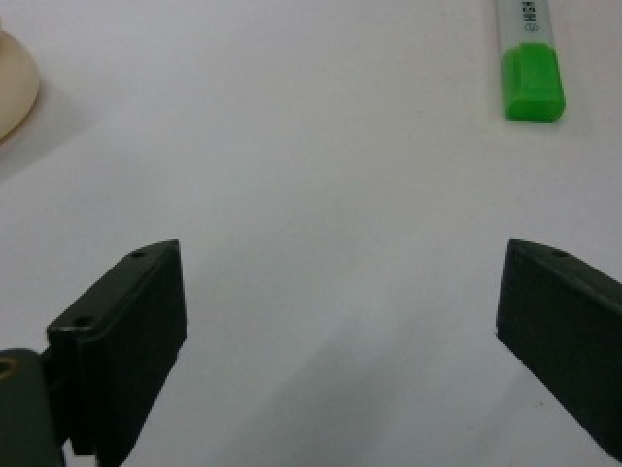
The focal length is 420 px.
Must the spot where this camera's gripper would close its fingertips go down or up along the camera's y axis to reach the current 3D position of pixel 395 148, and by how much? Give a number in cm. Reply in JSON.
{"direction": "up", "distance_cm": 4.5}

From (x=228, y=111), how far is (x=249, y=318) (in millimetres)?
119

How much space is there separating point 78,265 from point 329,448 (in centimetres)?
12.1

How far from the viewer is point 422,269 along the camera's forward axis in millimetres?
155

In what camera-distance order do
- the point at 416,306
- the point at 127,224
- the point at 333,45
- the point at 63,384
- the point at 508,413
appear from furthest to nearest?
the point at 333,45
the point at 127,224
the point at 416,306
the point at 508,413
the point at 63,384

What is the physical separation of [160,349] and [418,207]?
0.12 metres

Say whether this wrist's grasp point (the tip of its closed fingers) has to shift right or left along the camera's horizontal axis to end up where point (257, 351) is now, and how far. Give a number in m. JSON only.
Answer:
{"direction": "left", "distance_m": 0.027}

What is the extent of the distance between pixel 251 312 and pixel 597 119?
0.587ft

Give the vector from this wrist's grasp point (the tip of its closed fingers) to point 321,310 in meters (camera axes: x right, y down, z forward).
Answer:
(-0.005, 0.021, 0.036)

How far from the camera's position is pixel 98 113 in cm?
22.9

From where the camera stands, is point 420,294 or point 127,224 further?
point 127,224

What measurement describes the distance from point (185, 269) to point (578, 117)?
0.621 feet

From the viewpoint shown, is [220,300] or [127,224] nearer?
[220,300]

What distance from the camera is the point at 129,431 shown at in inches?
2.70

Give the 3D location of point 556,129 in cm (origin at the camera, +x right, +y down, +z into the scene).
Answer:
(11.3, -4.8, 19.3)

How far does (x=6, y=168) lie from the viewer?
20.9 centimetres

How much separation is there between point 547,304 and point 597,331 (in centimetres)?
1.1

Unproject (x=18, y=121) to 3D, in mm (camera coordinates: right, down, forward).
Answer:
(-157, -60, 222)

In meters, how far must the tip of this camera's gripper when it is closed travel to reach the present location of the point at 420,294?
0.05

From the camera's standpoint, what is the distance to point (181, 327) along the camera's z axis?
9.2cm

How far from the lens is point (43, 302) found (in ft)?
0.53

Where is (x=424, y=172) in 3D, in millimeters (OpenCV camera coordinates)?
(49, -27, 183)

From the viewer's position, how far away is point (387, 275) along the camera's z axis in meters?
0.15

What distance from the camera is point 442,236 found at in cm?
16.3

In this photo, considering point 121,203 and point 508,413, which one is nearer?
point 508,413

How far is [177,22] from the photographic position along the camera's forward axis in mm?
283

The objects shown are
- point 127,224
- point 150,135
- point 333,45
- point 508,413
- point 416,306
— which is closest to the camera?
point 508,413
